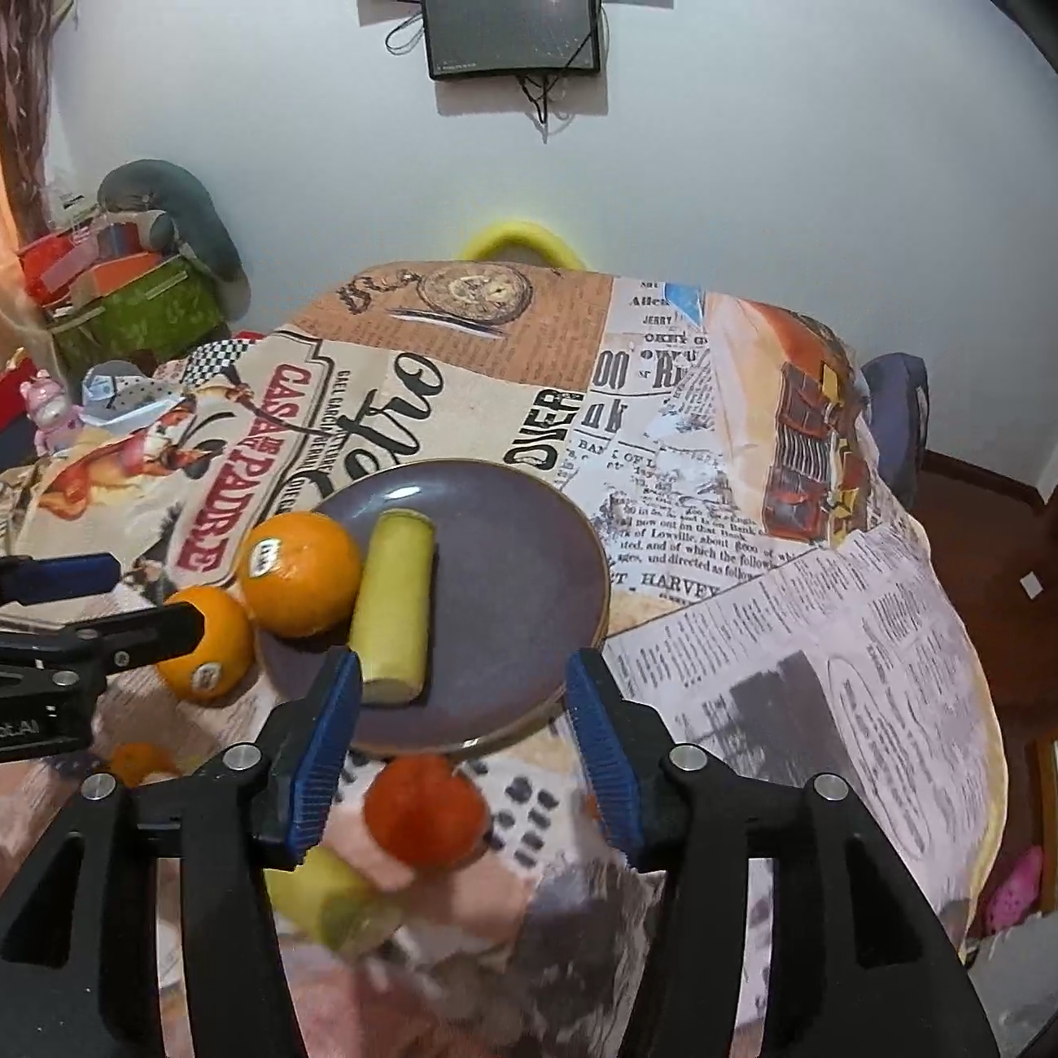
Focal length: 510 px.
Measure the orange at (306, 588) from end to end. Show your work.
True size ≈ 6.4 cm
Opposite edges: (279, 514), (323, 631)
Apparent size = √((323 - 279)² + (631 - 514)²) = 125 px
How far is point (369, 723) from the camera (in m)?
0.222
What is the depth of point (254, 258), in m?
1.311
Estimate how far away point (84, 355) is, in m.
1.149
